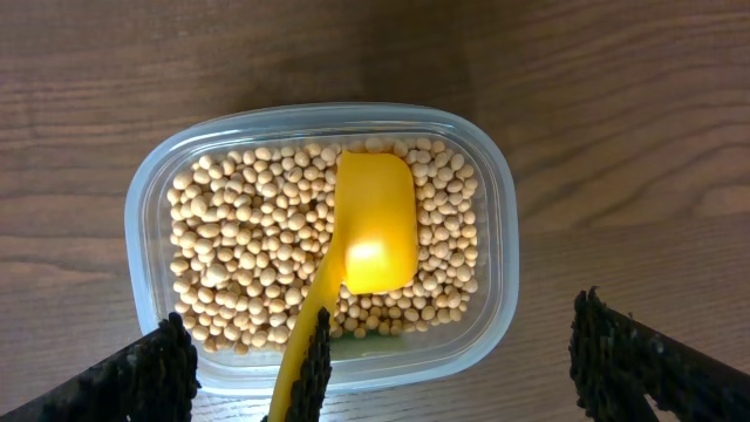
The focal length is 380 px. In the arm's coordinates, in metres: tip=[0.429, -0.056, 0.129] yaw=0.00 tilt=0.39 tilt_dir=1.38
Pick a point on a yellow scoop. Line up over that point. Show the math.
Yellow scoop: pixel (370, 257)
Going straight down, the gripper lands at: (360, 287)
Gap right in the image ≈ 0.003 m
Gap up in the image ≈ 0.013 m
Image right, in the arm's axes = (cos(yaw), sin(yaw)) = (cos(0.00), sin(0.00)) = (1.000, 0.000)
Image up, in the arm's axes = (-sin(yaw), cos(yaw)) = (0.000, 1.000)
Move = gap right × image right + gap up × image up = 0.003 × (1.000, 0.000) + 0.013 × (0.000, 1.000) = (0.003, 0.013) m
Target = tip + move = (0.429, -0.056) + (0.003, 0.013) = (0.432, -0.043) m
Length of the move = √(0.003² + 0.013²) = 0.013 m
Lined up already (within 0.02 m)? 0.013 < 0.02, so yes
